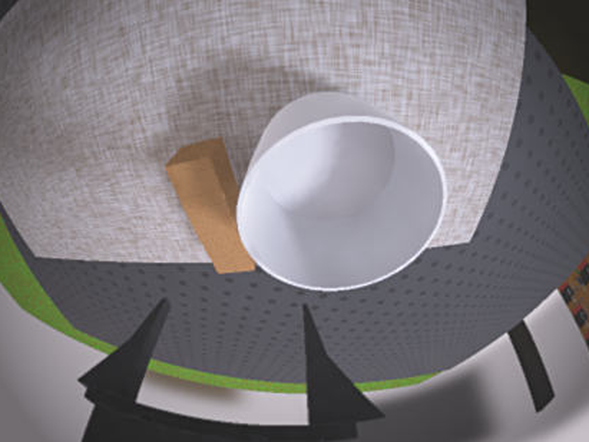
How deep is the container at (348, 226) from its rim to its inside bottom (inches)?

2.3 inches.

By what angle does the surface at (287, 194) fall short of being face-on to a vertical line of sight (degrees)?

0°.

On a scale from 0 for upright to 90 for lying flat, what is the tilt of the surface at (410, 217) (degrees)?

1°.

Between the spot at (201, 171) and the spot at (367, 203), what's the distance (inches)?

4.5 inches.

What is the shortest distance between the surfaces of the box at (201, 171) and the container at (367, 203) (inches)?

0.7 inches.

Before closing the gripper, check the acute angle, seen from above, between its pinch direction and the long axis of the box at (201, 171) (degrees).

81°.

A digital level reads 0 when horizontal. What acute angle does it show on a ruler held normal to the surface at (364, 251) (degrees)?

2°.

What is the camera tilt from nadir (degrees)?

39°.

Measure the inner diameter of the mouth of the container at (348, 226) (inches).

3.6 inches.

